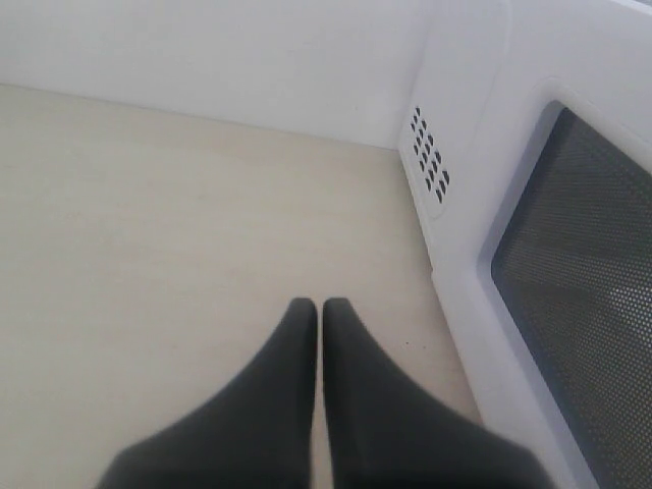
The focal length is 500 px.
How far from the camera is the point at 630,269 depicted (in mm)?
232

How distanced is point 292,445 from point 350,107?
619 mm

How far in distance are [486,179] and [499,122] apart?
0.042 metres

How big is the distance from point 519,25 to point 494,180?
4.29 inches

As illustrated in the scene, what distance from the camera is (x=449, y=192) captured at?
1.451 feet

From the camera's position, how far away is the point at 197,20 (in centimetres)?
58.5

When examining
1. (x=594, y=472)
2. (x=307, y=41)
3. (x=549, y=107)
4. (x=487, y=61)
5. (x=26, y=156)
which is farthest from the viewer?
(x=307, y=41)

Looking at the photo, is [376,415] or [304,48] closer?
[376,415]

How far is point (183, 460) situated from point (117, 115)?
25.12 inches

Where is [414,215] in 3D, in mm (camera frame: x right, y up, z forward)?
(99, 7, 553)

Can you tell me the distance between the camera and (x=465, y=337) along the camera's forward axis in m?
0.379

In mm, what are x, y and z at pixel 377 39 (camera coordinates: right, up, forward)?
(63, 216, 596)

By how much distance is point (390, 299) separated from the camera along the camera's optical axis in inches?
16.86

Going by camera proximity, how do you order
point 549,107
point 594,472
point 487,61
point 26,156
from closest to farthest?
point 594,472, point 549,107, point 487,61, point 26,156

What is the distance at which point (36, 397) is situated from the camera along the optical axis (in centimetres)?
29.6

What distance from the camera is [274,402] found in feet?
0.230

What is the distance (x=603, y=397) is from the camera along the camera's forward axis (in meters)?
0.235

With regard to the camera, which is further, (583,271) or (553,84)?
(553,84)

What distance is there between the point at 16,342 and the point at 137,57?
0.399m

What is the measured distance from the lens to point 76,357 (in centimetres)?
32.4

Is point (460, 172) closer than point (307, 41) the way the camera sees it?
Yes

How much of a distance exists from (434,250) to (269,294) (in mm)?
159

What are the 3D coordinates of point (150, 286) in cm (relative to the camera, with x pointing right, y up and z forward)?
(-13.4, -5.0, 38.8)
